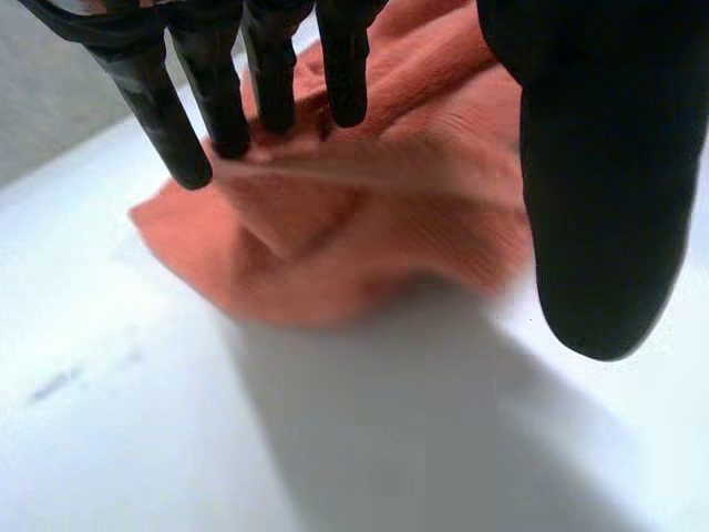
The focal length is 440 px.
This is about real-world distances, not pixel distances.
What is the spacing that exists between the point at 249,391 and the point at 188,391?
3.1cm

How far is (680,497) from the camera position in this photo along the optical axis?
0.121 meters

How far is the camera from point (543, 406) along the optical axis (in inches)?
5.74

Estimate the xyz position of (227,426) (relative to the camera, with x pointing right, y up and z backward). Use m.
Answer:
(-0.050, -0.061, -0.170)

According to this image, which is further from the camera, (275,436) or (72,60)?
(72,60)

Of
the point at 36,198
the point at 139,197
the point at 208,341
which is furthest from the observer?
the point at 36,198

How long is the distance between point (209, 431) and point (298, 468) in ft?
0.141

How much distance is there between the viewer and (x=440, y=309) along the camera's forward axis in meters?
0.180

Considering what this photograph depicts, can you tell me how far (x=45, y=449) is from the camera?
0.630 feet

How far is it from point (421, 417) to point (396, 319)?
43 mm

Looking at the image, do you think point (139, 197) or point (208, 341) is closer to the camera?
point (208, 341)

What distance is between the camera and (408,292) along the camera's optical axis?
7.52 inches

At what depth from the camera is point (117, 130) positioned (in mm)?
630

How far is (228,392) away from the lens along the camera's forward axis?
0.592ft

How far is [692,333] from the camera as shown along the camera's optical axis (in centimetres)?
15.2

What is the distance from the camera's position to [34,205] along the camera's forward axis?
1.639ft

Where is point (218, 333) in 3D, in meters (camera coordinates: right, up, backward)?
(-0.065, -0.030, -0.206)

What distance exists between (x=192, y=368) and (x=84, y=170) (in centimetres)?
45.8

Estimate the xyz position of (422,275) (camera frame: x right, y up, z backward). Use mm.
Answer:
(30, -3, -194)

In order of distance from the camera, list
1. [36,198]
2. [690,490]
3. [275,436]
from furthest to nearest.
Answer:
[36,198], [275,436], [690,490]

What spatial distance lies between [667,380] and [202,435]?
0.555 ft

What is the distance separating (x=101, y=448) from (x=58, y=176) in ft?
1.678

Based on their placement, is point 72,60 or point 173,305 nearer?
point 173,305
